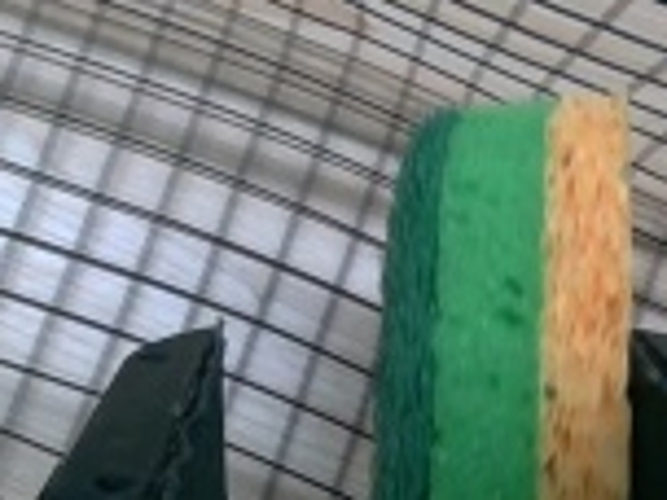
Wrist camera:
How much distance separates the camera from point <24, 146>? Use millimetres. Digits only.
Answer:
201
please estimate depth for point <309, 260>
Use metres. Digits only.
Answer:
0.20
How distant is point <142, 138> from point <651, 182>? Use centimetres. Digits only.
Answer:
11
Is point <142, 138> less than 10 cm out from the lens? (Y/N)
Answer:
N.
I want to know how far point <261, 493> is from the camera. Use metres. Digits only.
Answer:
0.19
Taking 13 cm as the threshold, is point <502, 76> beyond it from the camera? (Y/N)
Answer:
Y.
